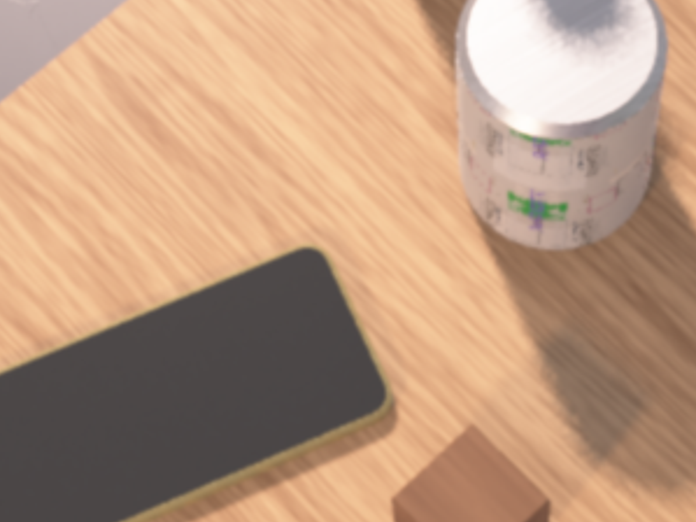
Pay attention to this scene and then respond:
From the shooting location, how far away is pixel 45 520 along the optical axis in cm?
89.8

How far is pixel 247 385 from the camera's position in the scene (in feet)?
2.996

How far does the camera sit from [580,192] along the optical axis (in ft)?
2.890

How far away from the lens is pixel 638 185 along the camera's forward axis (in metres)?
0.914

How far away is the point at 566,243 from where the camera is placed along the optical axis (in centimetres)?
92.5

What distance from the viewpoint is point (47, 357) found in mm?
922

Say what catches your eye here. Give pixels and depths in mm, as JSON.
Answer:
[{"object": "cube", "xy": [471, 513], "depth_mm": 858}]

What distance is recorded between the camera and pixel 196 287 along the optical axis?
0.930 m

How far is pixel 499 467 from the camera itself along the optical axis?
86.3 centimetres
